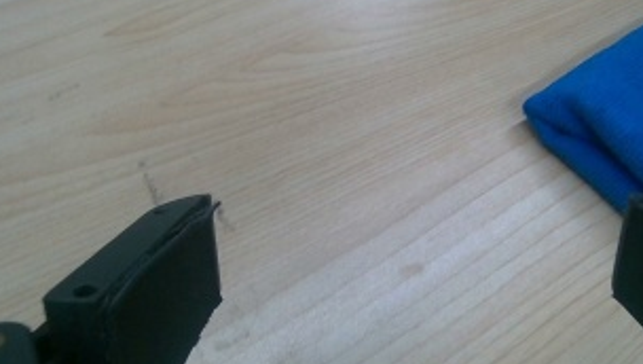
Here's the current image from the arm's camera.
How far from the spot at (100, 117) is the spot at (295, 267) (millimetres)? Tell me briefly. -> roughly 113 millimeters
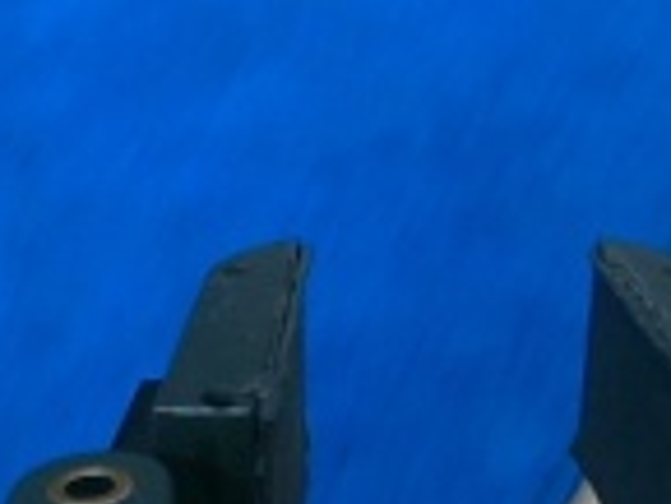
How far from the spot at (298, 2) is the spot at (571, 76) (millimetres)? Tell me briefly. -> roughly 76 millimeters
